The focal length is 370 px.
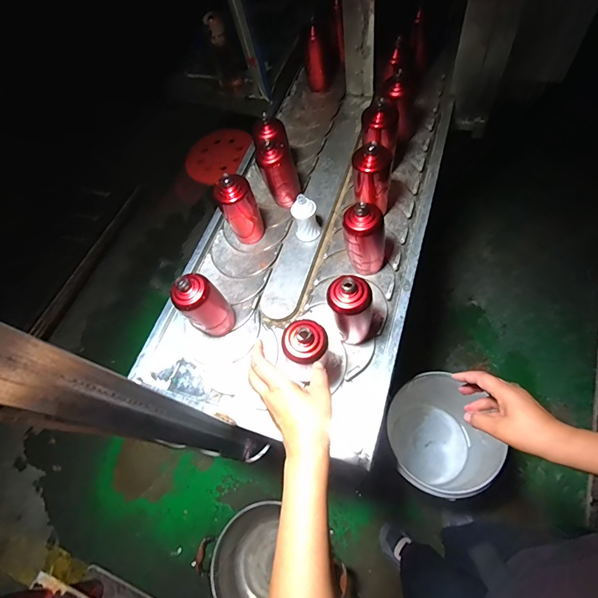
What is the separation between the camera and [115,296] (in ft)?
6.167

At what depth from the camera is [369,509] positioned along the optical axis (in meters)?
1.228

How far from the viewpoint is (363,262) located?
31.91 inches

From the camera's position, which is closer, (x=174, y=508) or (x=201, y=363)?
(x=201, y=363)

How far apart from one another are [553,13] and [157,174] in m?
1.723

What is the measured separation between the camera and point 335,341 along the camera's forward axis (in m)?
0.783

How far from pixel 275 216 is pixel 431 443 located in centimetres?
92.6

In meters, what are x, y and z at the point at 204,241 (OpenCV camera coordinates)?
(-0.245, -0.148, 0.968)

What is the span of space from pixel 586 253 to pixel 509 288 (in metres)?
0.279

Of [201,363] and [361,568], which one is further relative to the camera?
[361,568]

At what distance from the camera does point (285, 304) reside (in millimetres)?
843

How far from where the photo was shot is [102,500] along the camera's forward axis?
1.464 metres

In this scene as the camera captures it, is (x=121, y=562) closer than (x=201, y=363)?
No

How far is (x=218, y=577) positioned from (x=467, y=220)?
5.525 ft

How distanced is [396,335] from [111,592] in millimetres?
1201

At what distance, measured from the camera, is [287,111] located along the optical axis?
1.204m

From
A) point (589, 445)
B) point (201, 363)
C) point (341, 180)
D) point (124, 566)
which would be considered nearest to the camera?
point (589, 445)

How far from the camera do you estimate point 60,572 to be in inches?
51.74

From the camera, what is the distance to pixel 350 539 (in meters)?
1.218

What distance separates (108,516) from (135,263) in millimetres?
1136

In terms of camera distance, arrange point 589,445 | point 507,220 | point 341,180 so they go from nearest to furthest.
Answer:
point 589,445 → point 341,180 → point 507,220

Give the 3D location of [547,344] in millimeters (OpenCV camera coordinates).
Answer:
(924, 171, 1387)

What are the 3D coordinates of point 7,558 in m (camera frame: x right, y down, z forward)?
(-1.085, 0.967, 1.389)
